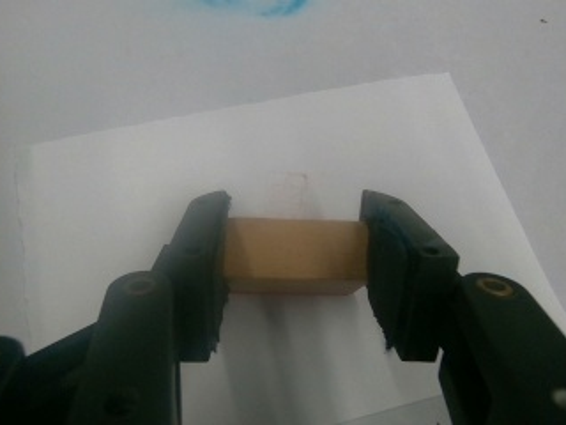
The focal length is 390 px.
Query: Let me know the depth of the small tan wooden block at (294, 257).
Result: Looks like 8.6 centimetres.
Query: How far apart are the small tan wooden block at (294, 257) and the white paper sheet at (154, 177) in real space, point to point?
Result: Just about 6.0 centimetres.
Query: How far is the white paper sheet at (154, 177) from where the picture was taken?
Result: Approximately 12.1 centimetres.
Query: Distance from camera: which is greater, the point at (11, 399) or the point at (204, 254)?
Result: The point at (204, 254) is farther.
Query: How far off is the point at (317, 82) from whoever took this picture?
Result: I'd say 13.8 centimetres.
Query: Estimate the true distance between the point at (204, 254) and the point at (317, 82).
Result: Estimated: 9.0 centimetres.
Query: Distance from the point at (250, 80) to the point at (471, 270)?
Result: Around 9.6 centimetres, point to point.
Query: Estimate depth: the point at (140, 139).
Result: The point at (140, 139) sits about 12.5 centimetres away.
